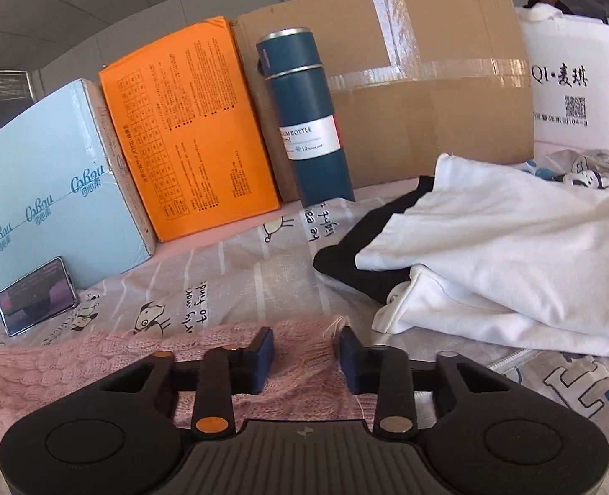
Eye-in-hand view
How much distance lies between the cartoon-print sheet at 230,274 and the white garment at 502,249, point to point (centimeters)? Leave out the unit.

20.6

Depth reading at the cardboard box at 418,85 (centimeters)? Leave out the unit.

36.4

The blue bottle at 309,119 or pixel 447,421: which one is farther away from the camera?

blue bottle at 309,119

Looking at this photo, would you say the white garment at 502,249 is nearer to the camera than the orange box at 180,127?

yes

